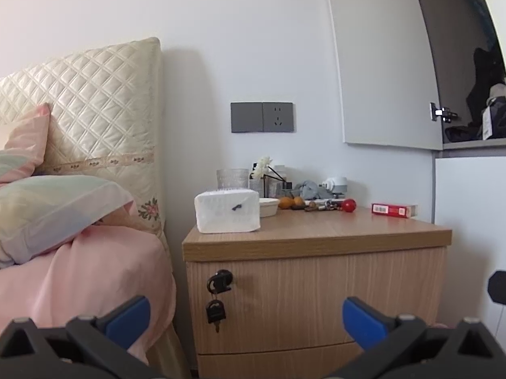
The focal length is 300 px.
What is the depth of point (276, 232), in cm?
40.6
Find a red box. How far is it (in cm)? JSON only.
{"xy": [387, 209], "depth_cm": 53.8}
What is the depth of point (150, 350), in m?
0.439
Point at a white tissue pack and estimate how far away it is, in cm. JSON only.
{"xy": [230, 209], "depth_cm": 40.8}
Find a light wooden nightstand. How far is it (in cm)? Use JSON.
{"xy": [295, 269], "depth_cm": 38.3}
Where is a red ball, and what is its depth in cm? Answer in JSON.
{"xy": [349, 206], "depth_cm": 60.7}
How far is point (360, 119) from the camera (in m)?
0.765
